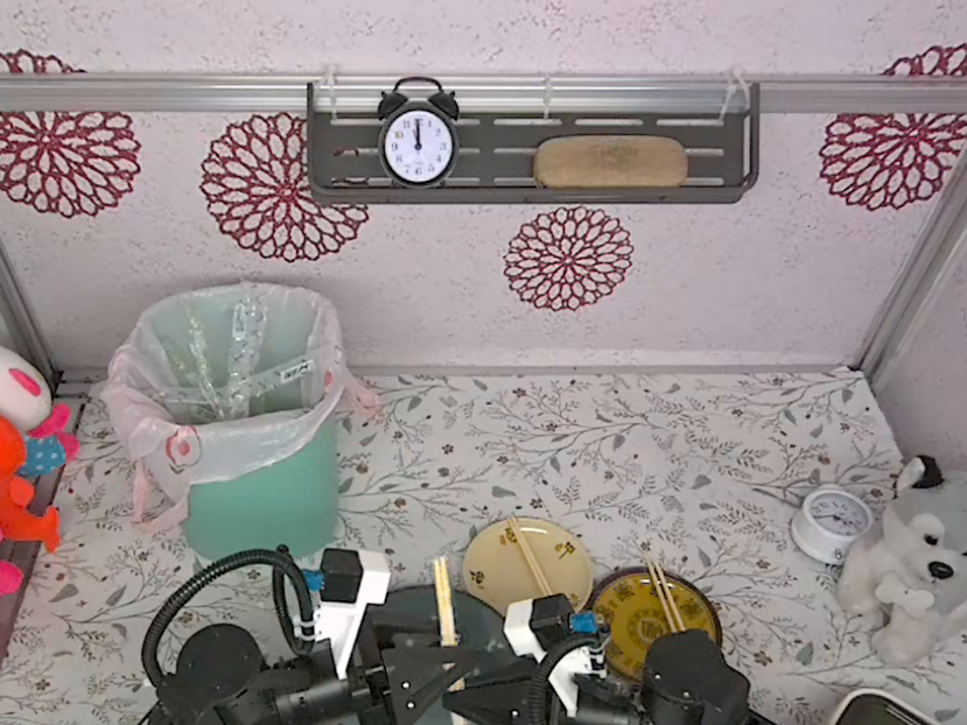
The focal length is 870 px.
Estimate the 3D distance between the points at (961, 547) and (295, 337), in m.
0.706
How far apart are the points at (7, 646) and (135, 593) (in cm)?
14.6
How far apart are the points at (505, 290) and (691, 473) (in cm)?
34.9
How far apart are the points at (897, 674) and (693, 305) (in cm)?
53.5
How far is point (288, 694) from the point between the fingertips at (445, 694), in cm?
13.5
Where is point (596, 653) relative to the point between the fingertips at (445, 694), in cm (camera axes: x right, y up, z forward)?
11.1, 4.8, -6.3
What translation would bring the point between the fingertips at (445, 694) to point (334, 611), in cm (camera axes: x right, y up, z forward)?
-8.3, 8.1, -7.8
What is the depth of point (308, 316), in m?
0.937
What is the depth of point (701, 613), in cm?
98.3
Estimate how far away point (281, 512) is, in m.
0.842
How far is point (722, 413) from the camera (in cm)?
120.0
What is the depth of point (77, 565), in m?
1.043
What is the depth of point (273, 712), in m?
0.643
